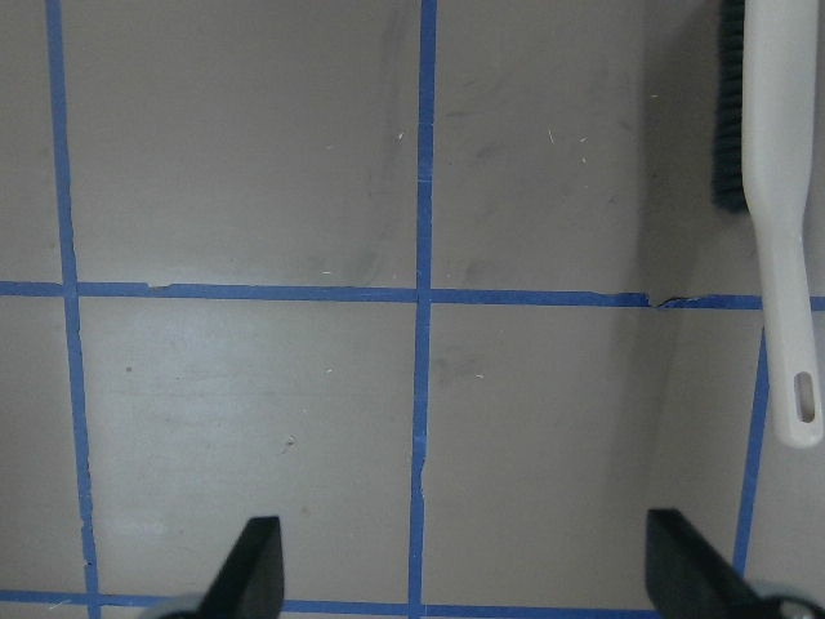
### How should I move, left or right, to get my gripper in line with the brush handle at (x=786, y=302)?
It's right for the brush handle at (x=786, y=302).

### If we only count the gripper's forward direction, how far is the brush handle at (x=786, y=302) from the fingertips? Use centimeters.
18.4cm from the fingertips.

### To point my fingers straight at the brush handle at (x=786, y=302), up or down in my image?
Shift up, then it points at the brush handle at (x=786, y=302).

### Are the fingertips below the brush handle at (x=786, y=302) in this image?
Yes.

